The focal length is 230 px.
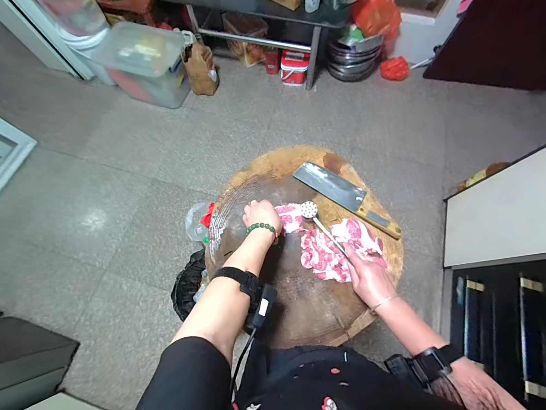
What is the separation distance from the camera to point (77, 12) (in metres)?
1.257

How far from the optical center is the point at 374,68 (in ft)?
5.786

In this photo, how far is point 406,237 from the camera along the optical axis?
136.8 centimetres

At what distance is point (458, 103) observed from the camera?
1751mm

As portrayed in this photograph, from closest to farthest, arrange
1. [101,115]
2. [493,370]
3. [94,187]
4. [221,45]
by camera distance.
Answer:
1. [493,370]
2. [94,187]
3. [101,115]
4. [221,45]

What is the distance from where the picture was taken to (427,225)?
140.5 centimetres

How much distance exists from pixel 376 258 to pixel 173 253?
1.146 metres

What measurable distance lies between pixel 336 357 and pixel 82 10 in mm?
1955

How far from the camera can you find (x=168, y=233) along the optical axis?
1353 millimetres

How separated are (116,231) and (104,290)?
322mm

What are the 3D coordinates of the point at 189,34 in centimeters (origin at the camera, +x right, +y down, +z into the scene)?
(-57.1, -117.1, 159.4)

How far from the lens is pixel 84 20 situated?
51.17 inches

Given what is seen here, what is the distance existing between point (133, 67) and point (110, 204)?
848 mm

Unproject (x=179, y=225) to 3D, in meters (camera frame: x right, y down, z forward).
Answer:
(-0.553, 0.120, 1.373)

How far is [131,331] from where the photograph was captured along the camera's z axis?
1.225m

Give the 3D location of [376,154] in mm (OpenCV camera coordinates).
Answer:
(686, -333, 1535)

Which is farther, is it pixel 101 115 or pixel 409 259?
pixel 101 115

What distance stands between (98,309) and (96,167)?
2.784ft

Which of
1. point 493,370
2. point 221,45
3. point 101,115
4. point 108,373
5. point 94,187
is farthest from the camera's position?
point 221,45

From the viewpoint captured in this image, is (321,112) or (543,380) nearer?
(543,380)

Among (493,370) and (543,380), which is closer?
(543,380)

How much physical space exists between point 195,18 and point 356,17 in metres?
1.021

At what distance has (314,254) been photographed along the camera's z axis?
54.1cm
